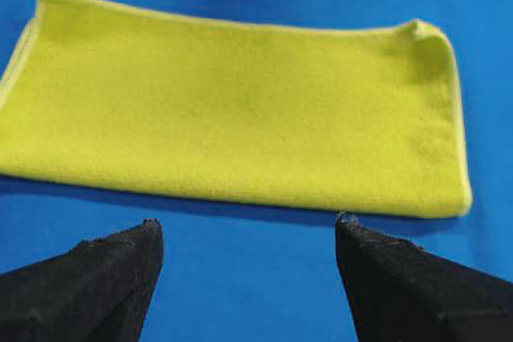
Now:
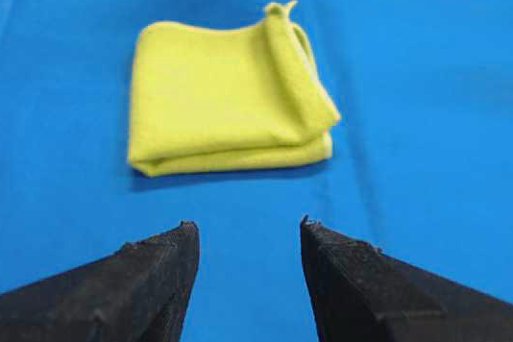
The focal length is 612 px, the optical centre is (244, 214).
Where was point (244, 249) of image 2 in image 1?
[337, 326]
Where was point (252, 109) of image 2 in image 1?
[362, 142]
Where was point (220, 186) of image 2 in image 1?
[314, 236]
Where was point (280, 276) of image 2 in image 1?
out of view
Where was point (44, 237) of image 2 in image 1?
hidden
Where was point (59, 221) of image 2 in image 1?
hidden
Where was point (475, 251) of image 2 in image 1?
out of view
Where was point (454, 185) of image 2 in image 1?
out of view
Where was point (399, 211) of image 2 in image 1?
out of view
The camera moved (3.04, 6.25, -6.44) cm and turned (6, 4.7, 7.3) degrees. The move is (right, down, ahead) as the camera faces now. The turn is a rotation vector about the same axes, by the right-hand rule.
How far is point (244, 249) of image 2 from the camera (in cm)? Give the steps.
Match in image 1: (337, 326)
Lens distortion: small
Corrected for the turn = (337, 326) rotated by (-6, -4.7, -7.3) degrees = (306, 382)
Parallax in y = 382 - 249 = 133 px
Pixels from centre = 382 - 214 = 168 px
Depth = (focal length * move down - pixels from centre * move ahead) / parallax = (612 * 6.25 - 168 * (-6.44)) / 133 = (3825 - (-1081.92)) / 133 = 4906.92 / 133 = 36.9 cm
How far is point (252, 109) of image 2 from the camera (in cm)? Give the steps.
Match in image 1: (362, 142)
Lens distortion: small
Corrected for the turn = (362, 142) rotated by (-6, -4.7, -7.3) degrees = (304, 196)
Parallax in y = 196 - 109 = 87 px
Pixels from centre = 196 - 214 = -18 px
Depth = (focal length * move down - pixels from centre * move ahead) / parallax = (612 * 6.25 - (-18) * (-6.44)) / 87 = (3825 - 115.92) / 87 = 3709.08 / 87 = 42.6 cm
